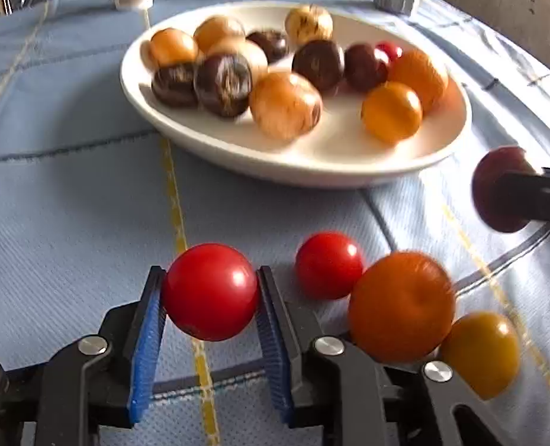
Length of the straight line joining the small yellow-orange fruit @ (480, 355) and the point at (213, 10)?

approximately 335 millimetres

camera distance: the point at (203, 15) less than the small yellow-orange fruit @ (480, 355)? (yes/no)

no

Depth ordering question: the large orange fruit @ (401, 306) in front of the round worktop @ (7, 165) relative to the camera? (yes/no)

yes

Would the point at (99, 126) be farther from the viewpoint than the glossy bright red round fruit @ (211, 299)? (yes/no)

yes

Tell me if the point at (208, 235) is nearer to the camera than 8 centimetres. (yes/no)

no

